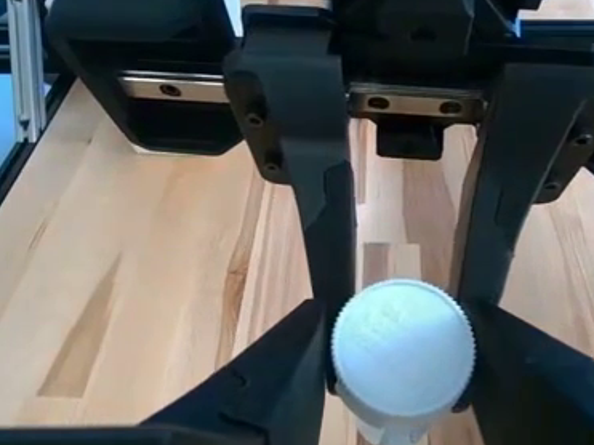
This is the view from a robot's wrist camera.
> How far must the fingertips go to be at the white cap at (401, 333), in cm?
0.7 cm
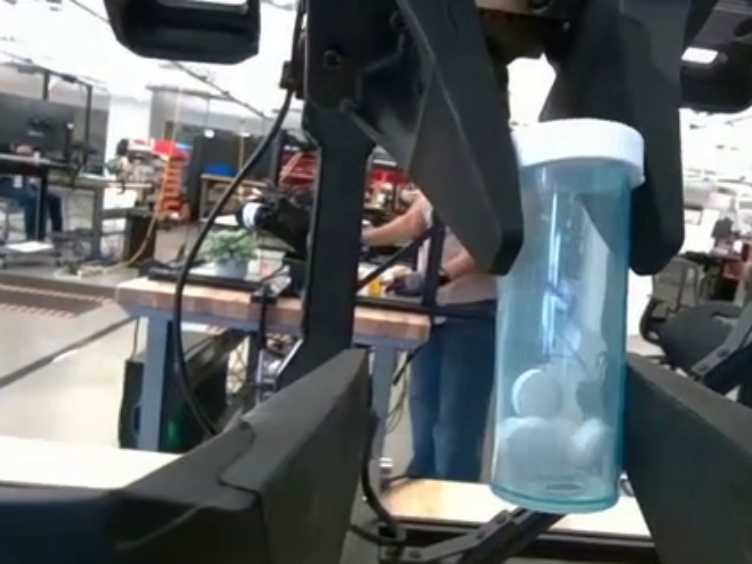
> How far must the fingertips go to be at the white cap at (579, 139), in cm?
4.6 cm
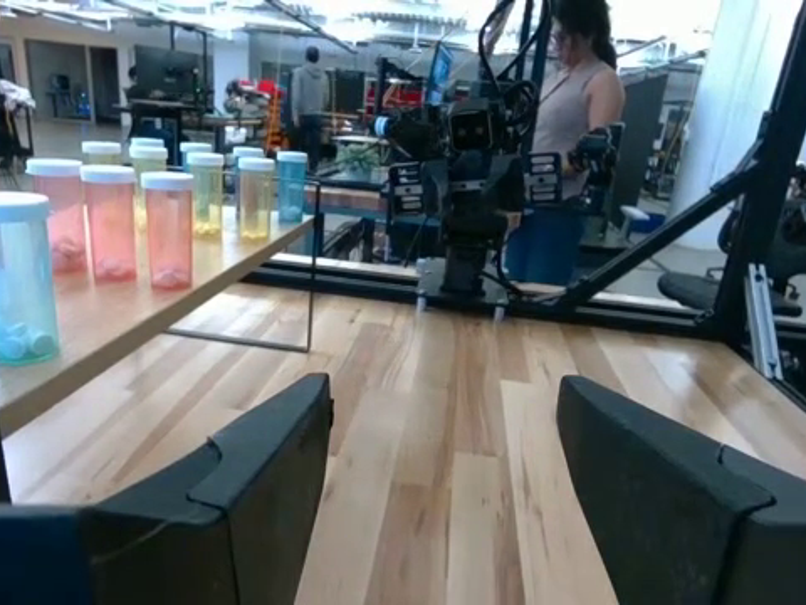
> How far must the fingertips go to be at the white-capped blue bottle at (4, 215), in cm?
17.3 cm
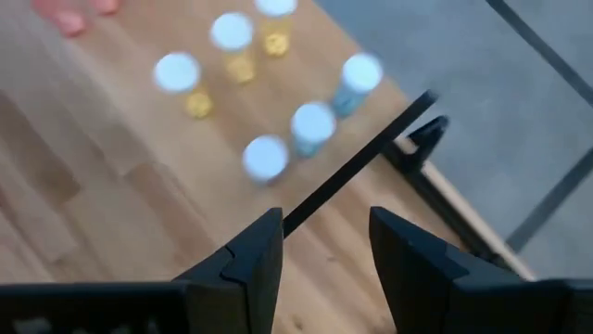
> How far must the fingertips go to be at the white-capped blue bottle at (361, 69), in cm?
13.1 cm
